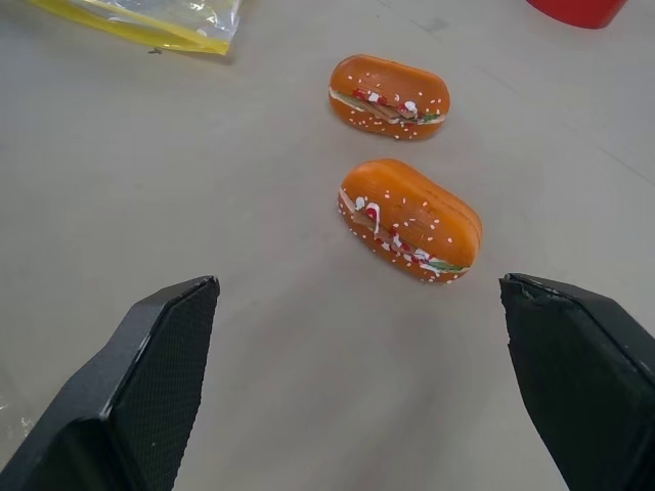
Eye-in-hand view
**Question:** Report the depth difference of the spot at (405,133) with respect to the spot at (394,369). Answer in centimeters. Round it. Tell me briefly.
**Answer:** 9 centimeters more distance.

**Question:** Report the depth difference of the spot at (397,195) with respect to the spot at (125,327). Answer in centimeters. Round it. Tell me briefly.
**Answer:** 12 centimeters more distance.

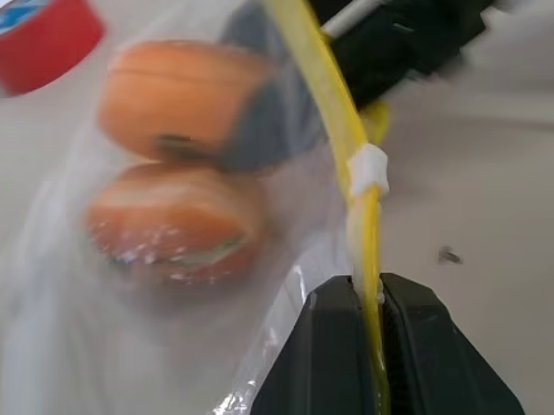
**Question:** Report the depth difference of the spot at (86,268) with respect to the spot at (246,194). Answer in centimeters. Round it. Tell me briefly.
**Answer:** 4 centimeters more distance.

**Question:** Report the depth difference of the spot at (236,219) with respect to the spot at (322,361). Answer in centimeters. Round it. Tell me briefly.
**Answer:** 11 centimeters more distance.

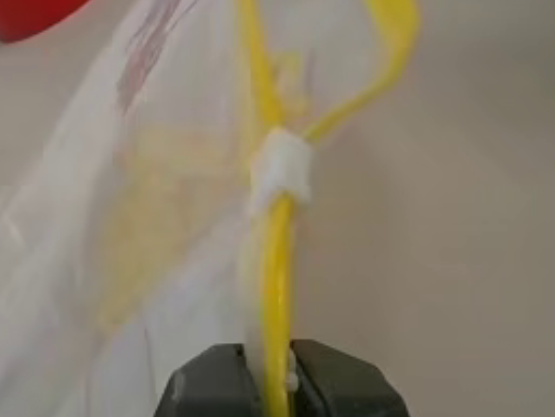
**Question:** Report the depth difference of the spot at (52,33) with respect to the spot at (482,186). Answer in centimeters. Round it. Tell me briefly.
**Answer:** 21 centimeters more distance.

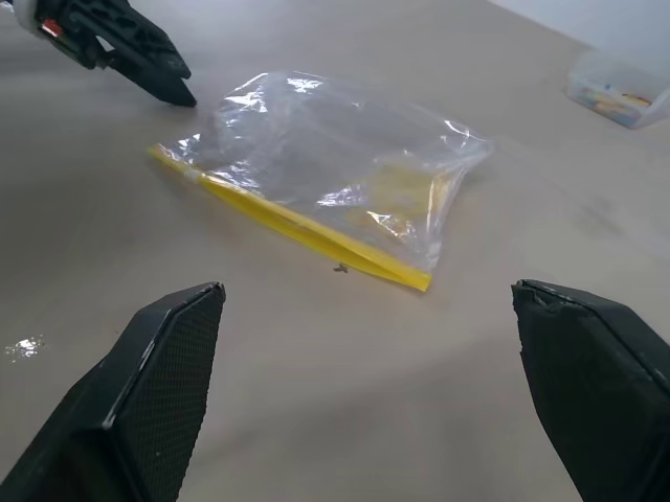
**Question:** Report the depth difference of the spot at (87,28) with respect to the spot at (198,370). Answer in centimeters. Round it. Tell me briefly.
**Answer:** 23 centimeters more distance.

